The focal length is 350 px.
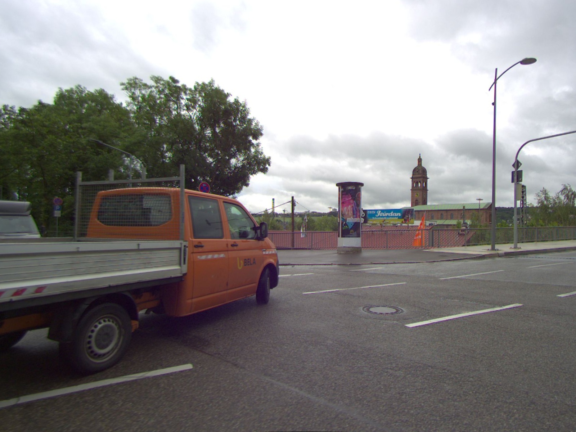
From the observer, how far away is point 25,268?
2.90 m

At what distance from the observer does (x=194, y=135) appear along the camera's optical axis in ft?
87.7

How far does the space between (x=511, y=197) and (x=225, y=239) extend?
17.8 m

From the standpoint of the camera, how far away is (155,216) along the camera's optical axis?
170 inches

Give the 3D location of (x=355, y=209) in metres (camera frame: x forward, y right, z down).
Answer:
(17.74, 3.39, -0.30)

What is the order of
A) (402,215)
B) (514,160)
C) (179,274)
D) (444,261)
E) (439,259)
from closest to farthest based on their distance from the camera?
(179,274)
(444,261)
(439,259)
(514,160)
(402,215)

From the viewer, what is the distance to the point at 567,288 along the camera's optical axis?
755cm

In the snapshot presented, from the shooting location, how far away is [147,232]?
14.2 ft

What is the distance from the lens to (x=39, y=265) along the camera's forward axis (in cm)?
300

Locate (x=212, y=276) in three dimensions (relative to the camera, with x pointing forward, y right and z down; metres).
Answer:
(5.04, -1.05, 0.82)

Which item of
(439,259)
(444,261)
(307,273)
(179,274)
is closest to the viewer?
(179,274)

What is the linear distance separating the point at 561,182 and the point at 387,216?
20.7m

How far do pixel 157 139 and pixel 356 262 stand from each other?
19.0 meters

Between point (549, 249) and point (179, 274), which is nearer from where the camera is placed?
point (179, 274)

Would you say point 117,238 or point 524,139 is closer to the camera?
point 117,238

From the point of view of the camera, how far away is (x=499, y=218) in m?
40.4

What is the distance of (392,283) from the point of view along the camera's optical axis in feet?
28.3

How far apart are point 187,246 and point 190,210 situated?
691mm

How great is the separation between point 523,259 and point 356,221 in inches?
290

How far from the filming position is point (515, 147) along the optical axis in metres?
17.7

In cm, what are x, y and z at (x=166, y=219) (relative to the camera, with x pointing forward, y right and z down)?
(438, -146, 4)

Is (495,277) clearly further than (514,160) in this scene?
No

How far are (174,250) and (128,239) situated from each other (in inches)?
22.7
